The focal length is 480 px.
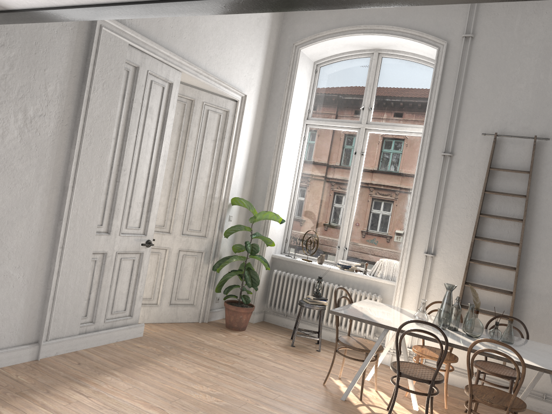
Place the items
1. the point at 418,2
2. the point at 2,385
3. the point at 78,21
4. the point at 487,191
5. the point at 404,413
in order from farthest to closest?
the point at 487,191 > the point at 404,413 > the point at 78,21 > the point at 2,385 > the point at 418,2

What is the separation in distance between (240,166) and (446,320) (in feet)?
10.4

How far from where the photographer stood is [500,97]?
524 centimetres

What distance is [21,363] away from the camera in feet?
12.6

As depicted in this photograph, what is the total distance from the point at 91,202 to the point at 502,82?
4.44 meters

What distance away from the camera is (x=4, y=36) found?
335 centimetres

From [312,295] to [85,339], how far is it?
2638mm

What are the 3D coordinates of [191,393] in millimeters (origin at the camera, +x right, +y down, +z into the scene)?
(-679, 1461, 3823)

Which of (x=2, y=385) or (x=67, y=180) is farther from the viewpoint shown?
(x=67, y=180)

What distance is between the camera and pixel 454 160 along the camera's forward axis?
5411mm

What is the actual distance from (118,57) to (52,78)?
714 millimetres

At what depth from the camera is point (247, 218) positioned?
6.60 m

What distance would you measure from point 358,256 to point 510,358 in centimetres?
306

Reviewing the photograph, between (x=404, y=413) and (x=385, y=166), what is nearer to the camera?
(x=404, y=413)

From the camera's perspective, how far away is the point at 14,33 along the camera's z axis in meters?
3.41

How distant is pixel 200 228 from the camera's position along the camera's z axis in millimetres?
5881

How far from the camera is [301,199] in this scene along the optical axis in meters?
6.82

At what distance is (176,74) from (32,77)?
1.64 meters

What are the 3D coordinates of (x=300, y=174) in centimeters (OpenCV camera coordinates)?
(35, -52, 684)

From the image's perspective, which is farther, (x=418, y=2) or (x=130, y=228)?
(x=130, y=228)

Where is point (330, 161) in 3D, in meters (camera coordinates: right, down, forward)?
(0.75, -0.68, 6.66)

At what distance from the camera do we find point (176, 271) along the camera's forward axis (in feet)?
18.8

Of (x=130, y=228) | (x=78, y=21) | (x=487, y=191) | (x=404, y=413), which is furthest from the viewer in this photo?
(x=487, y=191)
